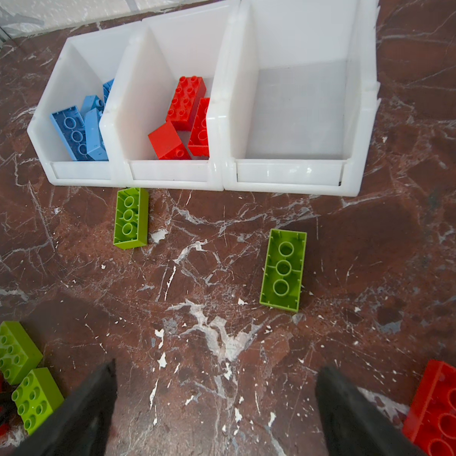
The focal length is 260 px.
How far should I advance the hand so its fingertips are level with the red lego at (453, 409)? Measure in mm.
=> 35 millimetres
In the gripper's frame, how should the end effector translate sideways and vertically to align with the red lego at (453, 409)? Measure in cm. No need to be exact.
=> 16 centimetres to the right / 8 centimetres down
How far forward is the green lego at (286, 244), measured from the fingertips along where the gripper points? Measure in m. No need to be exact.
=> 0.14 metres
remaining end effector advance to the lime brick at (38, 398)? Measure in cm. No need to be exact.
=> 10 centimetres
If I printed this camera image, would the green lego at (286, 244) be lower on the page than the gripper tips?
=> No
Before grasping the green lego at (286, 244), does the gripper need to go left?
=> No
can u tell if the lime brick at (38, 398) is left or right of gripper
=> Left
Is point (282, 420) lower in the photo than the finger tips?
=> Yes
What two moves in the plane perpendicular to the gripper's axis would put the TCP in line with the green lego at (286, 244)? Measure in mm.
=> 69 millimetres to the right / 28 millimetres down
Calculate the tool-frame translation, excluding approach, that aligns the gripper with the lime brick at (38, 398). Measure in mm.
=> 172 millimetres to the left / 170 millimetres down
